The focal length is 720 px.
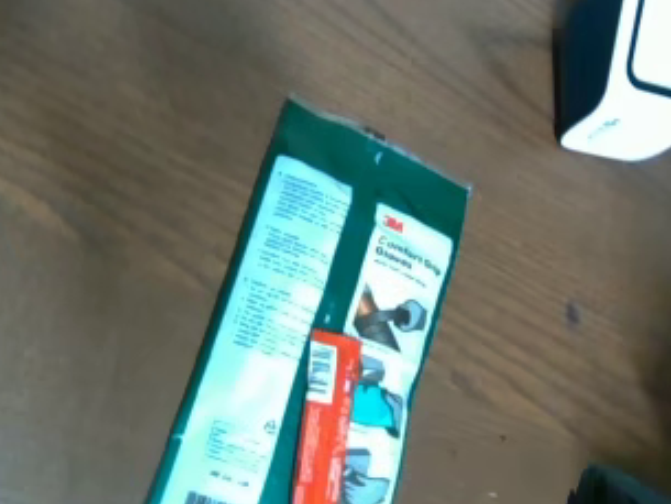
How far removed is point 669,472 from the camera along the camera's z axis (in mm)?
523

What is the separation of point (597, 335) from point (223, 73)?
0.31 meters

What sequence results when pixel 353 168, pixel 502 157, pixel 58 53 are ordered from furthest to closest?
pixel 502 157, pixel 353 168, pixel 58 53

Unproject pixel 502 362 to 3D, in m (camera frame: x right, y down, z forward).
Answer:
(0.108, 0.072, 0.477)

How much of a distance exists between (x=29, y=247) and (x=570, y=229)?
36.5 centimetres

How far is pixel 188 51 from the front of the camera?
419mm

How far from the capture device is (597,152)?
538 millimetres

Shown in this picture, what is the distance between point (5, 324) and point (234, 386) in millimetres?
122

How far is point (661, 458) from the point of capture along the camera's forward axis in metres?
0.52

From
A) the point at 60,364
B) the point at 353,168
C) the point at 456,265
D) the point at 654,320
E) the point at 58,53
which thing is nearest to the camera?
the point at 60,364

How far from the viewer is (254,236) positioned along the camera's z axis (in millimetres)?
407

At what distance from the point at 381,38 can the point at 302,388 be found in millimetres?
240

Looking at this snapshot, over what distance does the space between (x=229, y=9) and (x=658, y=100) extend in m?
0.29

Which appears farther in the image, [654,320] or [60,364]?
[654,320]

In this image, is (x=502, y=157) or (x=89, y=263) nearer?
(x=89, y=263)

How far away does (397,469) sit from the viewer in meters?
0.42

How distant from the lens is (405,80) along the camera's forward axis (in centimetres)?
48.5

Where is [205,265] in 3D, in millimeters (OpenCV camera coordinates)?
(-74, 7, 400)

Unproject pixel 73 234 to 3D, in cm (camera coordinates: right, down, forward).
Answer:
(-14.0, -0.9, 37.1)

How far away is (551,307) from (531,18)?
0.22 m

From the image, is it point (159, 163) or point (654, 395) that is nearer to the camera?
point (159, 163)

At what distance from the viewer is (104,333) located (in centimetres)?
36.9

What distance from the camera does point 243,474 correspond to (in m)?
0.37
